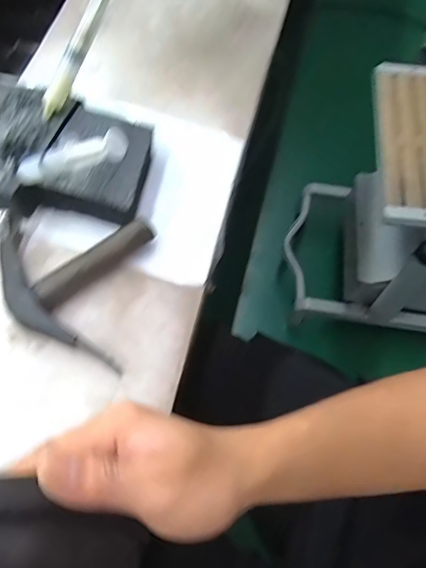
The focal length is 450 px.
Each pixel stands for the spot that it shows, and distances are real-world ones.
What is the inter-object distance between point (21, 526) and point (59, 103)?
35.5cm

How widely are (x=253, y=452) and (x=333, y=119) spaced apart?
0.99 meters

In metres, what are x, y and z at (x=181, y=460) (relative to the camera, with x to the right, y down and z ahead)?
(-0.017, 0.094, 0.231)

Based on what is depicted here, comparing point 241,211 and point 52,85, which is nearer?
point 52,85

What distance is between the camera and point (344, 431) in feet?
0.95

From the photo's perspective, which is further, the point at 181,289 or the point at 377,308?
the point at 377,308

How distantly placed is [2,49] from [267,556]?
0.68 metres

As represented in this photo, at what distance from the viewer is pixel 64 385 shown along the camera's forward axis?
0.33m

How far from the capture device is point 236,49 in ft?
1.72

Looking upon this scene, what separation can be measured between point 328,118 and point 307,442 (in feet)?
3.20

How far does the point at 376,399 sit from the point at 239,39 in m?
0.42

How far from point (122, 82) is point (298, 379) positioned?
39.3cm

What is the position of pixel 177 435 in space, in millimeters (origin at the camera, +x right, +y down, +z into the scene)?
(-19, 83, 239)

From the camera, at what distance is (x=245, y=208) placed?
126.2 centimetres

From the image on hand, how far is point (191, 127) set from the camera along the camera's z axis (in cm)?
47.9

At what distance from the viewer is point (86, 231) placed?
0.40m

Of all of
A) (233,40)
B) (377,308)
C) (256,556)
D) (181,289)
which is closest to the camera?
(181,289)

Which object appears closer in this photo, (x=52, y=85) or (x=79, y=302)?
(x=79, y=302)

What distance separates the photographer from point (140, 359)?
344mm

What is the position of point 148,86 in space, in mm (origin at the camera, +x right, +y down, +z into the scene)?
(-68, -204, 489)

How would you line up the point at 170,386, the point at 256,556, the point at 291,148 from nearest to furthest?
the point at 170,386 < the point at 256,556 < the point at 291,148

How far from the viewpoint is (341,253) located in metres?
1.28

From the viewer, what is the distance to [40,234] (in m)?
0.40
